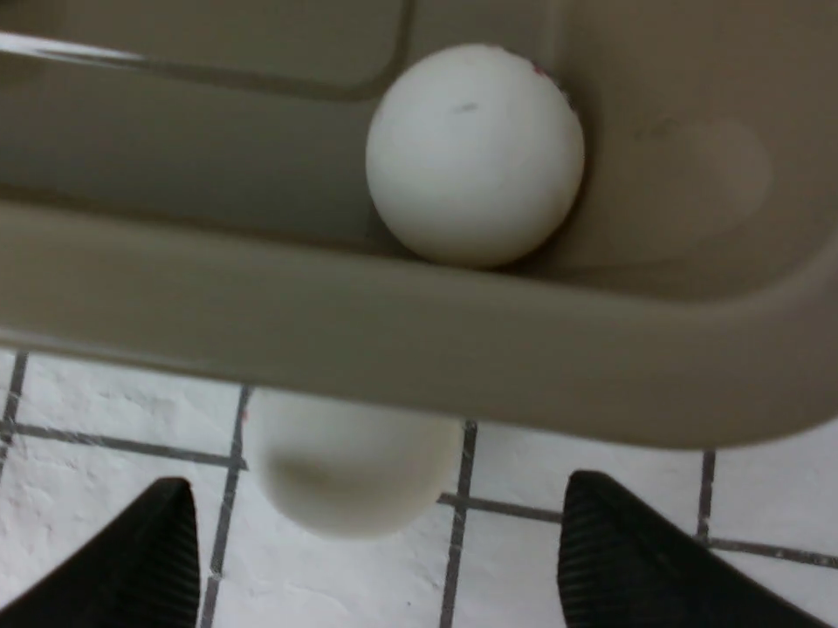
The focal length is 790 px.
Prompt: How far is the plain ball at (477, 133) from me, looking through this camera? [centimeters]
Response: 13.5

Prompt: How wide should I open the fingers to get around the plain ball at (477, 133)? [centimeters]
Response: 3.9

